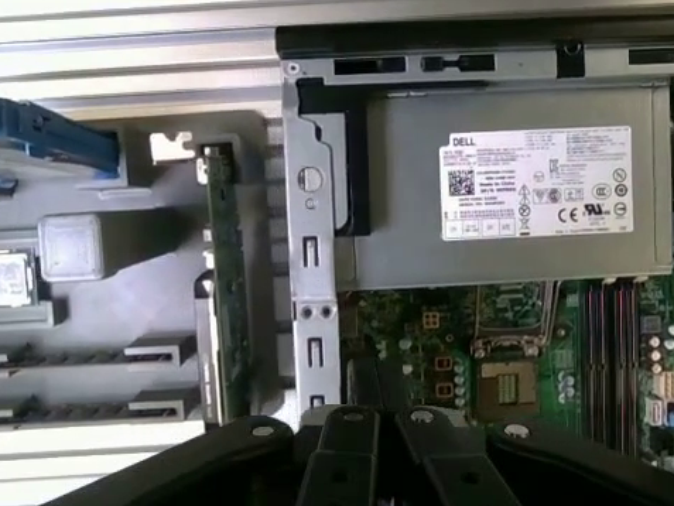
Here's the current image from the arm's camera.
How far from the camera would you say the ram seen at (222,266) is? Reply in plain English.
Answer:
The distance from the camera to the ram seen at (222,266) comes out to 309 millimetres.
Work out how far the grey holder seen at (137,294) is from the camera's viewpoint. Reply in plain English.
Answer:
From the viewpoint of this photo, the grey holder seen at (137,294) is 371 millimetres away.
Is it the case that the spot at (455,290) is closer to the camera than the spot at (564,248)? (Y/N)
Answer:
N.
